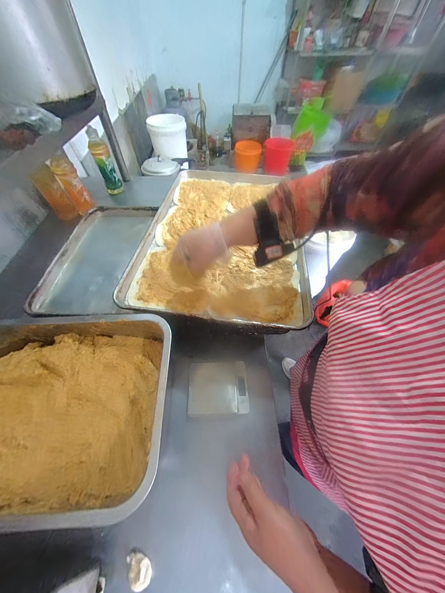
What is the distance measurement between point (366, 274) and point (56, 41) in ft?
2.796

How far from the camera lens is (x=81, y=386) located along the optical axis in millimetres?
338

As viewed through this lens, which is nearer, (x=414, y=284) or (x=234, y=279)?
(x=414, y=284)

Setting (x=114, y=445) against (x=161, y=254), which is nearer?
(x=114, y=445)

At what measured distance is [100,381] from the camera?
0.351m

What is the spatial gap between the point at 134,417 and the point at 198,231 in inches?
13.25

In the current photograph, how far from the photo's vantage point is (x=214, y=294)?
0.437 meters

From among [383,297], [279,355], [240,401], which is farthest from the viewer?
[279,355]

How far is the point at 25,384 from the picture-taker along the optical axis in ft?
1.074

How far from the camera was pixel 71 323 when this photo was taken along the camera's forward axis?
36.3cm

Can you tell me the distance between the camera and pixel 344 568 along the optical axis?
8.64 inches

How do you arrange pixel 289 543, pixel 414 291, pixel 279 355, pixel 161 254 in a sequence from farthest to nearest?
pixel 279 355, pixel 161 254, pixel 289 543, pixel 414 291

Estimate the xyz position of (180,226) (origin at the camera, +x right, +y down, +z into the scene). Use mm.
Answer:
(-122, -200, 577)

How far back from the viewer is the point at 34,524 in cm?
21.9

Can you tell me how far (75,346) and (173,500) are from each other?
32.7cm

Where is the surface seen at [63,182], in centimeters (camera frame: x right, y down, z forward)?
(-54.7, -39.4, 69.3)

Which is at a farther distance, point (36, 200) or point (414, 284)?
point (36, 200)

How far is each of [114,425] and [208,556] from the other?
0.249 m

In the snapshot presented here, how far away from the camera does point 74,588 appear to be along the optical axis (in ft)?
0.798

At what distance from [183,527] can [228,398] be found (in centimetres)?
21.0

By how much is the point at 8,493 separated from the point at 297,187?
0.572 m

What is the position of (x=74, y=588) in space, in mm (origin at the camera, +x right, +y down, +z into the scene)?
(-179, 355, 244)

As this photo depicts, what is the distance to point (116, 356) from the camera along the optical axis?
1.241 ft
